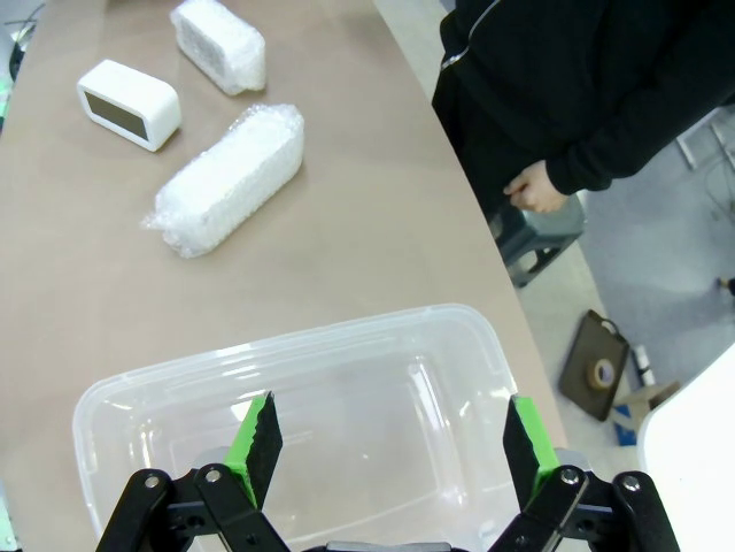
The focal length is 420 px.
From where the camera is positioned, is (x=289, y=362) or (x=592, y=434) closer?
(x=289, y=362)

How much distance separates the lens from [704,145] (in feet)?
7.755

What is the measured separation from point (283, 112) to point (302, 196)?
96 mm

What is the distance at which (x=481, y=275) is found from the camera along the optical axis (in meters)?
0.453

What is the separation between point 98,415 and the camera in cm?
24.3

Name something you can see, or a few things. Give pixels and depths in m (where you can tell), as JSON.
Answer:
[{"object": "bare clock", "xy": [130, 102], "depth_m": 0.355}, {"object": "clear tub", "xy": [299, 336]}]

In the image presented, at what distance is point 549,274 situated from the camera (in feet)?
5.144

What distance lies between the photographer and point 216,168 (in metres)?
0.341

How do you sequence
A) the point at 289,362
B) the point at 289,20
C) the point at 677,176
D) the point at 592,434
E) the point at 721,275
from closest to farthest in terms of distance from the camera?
the point at 289,362 < the point at 289,20 < the point at 592,434 < the point at 721,275 < the point at 677,176

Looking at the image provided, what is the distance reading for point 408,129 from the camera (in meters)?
0.500

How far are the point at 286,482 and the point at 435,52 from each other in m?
2.086

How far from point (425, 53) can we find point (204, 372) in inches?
80.02

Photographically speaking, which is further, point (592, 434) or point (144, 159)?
point (592, 434)

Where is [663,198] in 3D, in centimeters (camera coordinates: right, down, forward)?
(173.9, -50.6, 198.9)

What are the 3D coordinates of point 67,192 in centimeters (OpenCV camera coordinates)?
(-34.3, -10.4, 37.9)

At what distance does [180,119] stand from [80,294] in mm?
223

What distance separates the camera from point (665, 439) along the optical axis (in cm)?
44.7

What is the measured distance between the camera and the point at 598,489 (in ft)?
0.275
